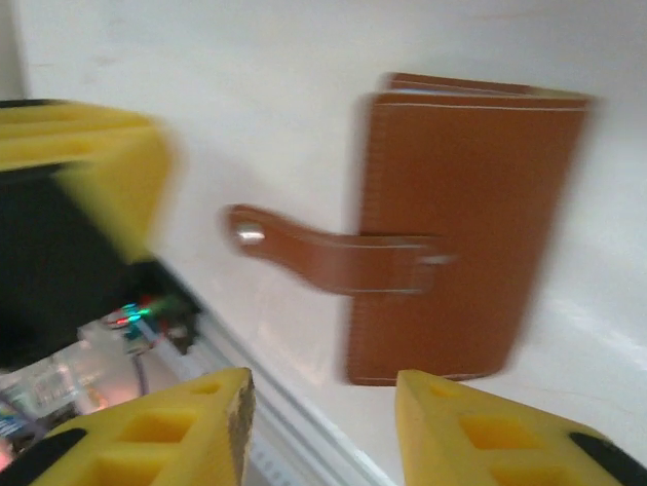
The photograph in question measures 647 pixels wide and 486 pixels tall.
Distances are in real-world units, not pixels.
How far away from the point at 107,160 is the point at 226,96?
0.152 m

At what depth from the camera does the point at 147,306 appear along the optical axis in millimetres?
400

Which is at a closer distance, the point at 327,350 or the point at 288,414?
the point at 327,350

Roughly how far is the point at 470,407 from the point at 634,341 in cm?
11.3

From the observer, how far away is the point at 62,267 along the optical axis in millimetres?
110

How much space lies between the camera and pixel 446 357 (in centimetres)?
15.2

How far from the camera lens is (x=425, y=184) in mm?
118

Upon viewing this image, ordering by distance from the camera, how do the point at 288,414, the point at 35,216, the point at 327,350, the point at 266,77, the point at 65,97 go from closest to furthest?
the point at 35,216 → the point at 266,77 → the point at 327,350 → the point at 288,414 → the point at 65,97

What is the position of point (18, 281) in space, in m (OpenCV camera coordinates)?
(-0.080, 0.010, 0.104)

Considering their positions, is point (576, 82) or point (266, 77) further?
point (266, 77)

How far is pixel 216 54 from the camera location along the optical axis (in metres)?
0.238

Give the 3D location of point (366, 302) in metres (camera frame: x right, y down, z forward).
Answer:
(0.014, 0.020, 0.135)

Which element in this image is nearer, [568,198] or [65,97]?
[568,198]

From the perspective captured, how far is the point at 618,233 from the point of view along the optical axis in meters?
0.138

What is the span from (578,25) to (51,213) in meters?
0.164

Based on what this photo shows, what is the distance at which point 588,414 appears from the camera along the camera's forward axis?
16.4 centimetres

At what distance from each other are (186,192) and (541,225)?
0.248m

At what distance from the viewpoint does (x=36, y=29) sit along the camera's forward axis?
0.386 meters

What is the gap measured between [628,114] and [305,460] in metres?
0.306

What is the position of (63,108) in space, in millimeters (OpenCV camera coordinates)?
(-84, -43, 128)

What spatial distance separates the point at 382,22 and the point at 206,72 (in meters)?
0.126

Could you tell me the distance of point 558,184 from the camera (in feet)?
0.406

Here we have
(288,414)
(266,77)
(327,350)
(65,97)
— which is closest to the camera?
(266,77)
